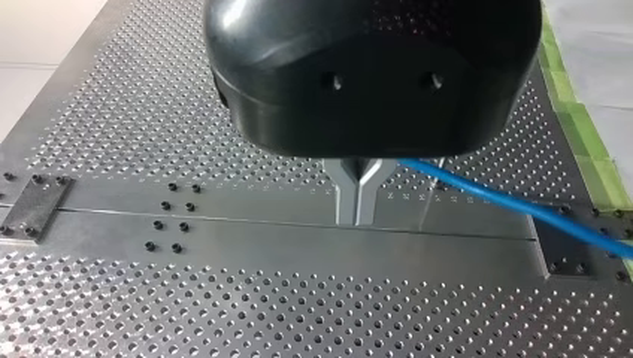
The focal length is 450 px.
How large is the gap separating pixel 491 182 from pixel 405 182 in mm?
113

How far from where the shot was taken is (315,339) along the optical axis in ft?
1.500

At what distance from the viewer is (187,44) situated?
0.788m

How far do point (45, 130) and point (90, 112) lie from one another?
64mm

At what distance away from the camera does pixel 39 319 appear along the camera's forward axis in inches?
18.20

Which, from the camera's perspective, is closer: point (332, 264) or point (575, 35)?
point (332, 264)

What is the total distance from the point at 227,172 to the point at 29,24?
577 mm

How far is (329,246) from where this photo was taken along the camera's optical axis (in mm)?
524

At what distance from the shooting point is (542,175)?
60.3cm

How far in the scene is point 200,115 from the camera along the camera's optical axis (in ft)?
2.194

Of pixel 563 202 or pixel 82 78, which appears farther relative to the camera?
pixel 82 78

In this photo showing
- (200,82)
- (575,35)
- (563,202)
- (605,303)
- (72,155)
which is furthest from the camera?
(575,35)

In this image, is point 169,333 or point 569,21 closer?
point 169,333

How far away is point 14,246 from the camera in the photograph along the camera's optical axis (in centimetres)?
51.6

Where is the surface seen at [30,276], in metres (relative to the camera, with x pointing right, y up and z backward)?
(-0.315, -0.091, -0.493)

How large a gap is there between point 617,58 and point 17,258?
37.83 inches

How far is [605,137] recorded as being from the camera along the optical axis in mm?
653

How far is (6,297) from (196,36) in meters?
0.520

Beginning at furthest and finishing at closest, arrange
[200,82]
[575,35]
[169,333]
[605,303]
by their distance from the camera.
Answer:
1. [575,35]
2. [200,82]
3. [605,303]
4. [169,333]

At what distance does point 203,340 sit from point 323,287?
0.438ft

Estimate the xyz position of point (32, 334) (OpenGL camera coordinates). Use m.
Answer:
(-0.288, -0.141, -0.451)

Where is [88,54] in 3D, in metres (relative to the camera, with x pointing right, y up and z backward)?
(-0.389, 0.232, -0.762)

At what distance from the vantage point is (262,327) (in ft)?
1.508
